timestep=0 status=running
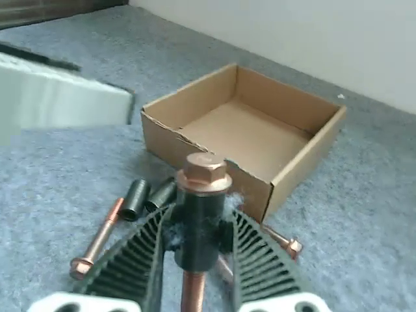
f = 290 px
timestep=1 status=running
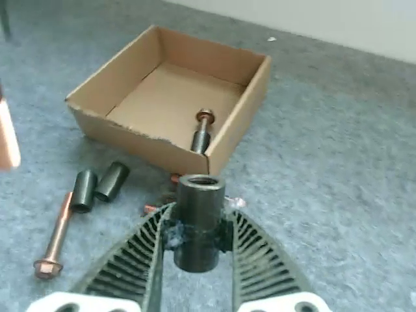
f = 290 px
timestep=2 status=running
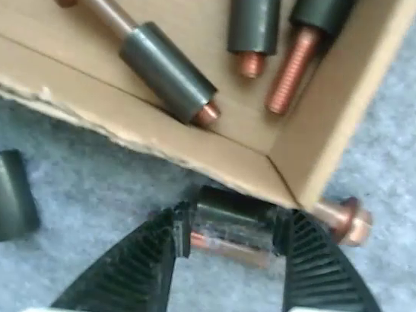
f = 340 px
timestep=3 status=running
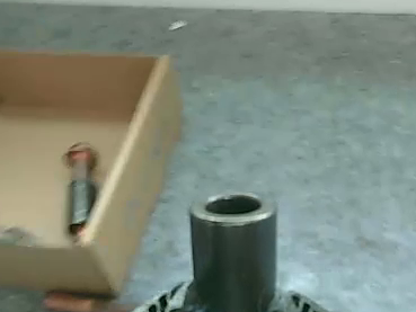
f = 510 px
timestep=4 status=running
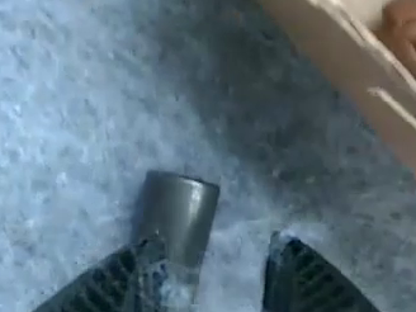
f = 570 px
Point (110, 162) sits 14.4 cm from the camera.
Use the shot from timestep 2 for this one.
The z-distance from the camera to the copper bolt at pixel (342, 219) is 12.8 cm.
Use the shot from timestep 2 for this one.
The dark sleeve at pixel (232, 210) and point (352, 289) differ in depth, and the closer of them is point (352, 289).
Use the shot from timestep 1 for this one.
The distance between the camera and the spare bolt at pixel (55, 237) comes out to 23.2 cm.
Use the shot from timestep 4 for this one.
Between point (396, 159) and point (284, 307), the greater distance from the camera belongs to point (396, 159).
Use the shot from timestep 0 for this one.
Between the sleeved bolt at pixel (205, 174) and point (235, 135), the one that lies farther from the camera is point (235, 135).
